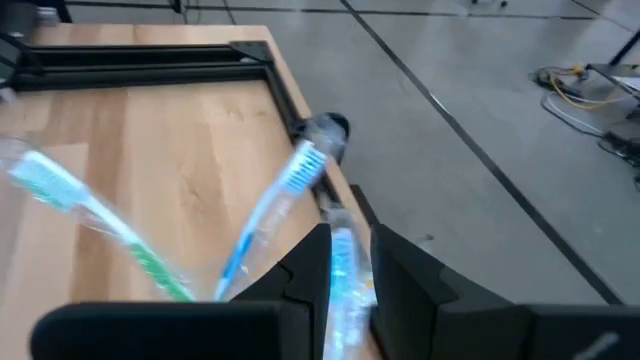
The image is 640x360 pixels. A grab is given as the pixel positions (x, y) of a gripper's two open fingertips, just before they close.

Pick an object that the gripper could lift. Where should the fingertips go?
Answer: [[302, 132], [308, 219]]

